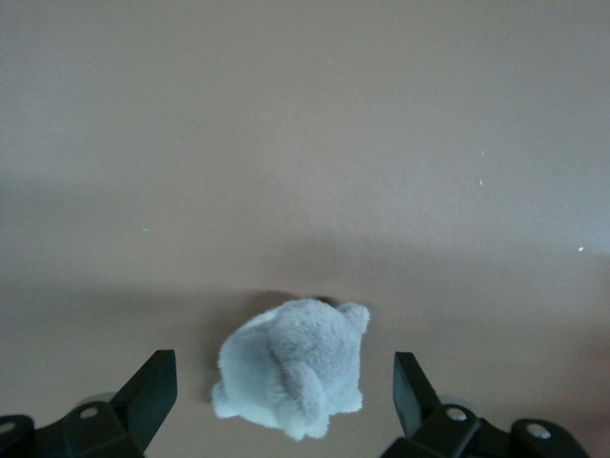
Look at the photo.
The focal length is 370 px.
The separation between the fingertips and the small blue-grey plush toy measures 39 mm.
